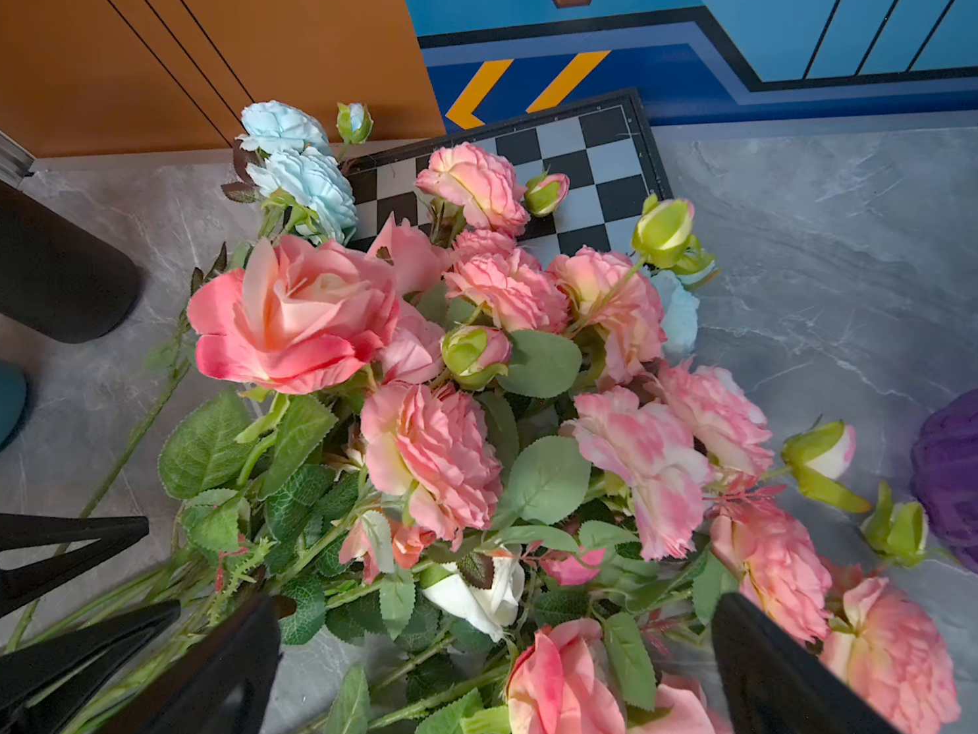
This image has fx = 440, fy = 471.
**Question:** Picture a shutter sliding down over the image from the top. Which gets covered first: the pink bloom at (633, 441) or the pink rose at (295, 317)?
**Answer:** the pink rose

**Question:** If the robot finishes with the pink bloom and moves on to the pink rose at (295, 317), is its sideways motion in the image to the right or left?
**Answer:** left

**Question:** To tow the pink bloom over to the pink rose at (295, 317), which way should the robot drag it, right or left?
**Answer:** left

